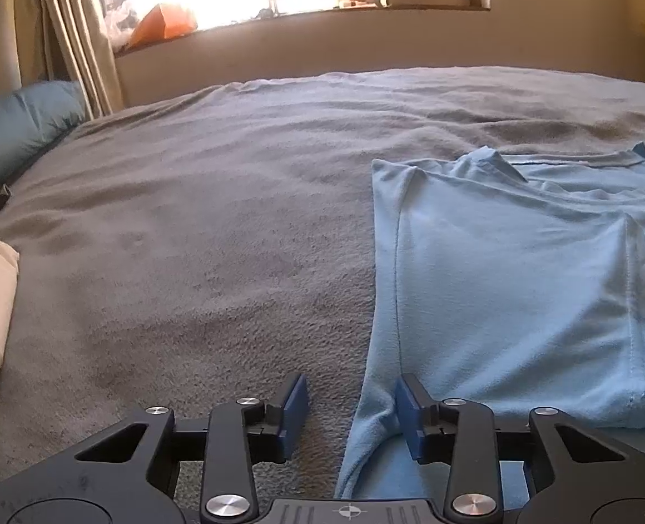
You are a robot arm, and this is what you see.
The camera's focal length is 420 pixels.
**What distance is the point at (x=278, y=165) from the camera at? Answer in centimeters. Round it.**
about 37 cm

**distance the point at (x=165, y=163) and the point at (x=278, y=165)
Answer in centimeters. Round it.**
about 15 cm

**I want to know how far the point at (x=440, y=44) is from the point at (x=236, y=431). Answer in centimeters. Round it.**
about 154 cm

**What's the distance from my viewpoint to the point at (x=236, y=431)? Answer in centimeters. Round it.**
about 9 cm

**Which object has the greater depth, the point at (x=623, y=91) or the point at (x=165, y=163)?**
the point at (x=623, y=91)

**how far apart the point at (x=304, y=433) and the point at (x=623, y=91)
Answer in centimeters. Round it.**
about 84 cm

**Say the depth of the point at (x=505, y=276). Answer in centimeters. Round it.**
about 20 cm

